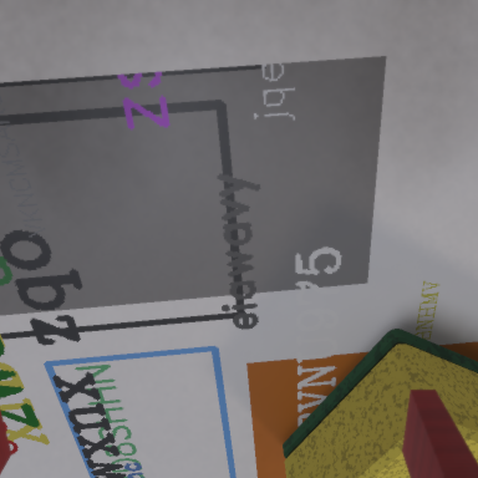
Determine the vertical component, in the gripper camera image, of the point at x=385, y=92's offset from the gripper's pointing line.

4.7 cm up

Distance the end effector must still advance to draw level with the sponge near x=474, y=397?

~6.0 cm

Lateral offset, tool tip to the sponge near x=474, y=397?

7.7 cm to the right

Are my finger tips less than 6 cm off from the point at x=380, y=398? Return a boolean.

False

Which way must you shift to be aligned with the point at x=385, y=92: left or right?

Right

